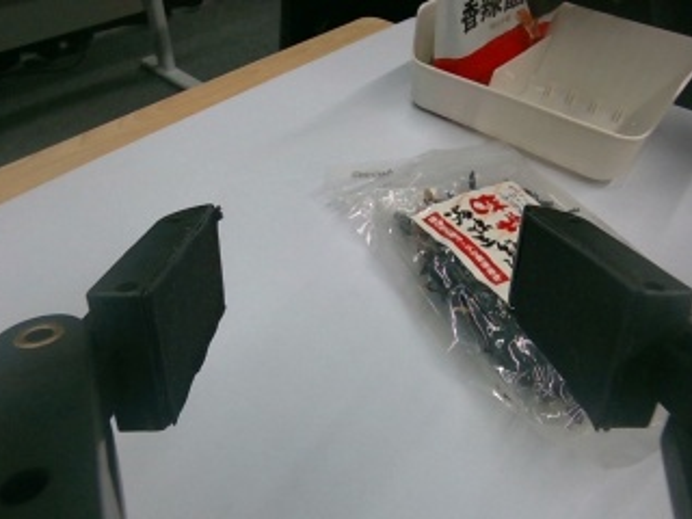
distant one of the spot at pixel (x=392, y=230), the spot at pixel (x=628, y=411) = the spot at pixel (x=392, y=230)
distance from the spot at pixel (x=401, y=59) to the spot at pixel (x=409, y=468) = 0.484 metres
farther one between the spot at pixel (x=323, y=29) and the spot at pixel (x=561, y=107) = the spot at pixel (x=323, y=29)
lens-to-spot at pixel (x=401, y=59) distance = 0.572 metres
the spot at pixel (x=409, y=468) distance to camera = 0.239 metres
depth of the spot at pixel (x=373, y=180) = 0.392 metres
Distance (the spot at pixel (x=323, y=29), the spot at pixel (x=373, y=180)) = 1.358 metres
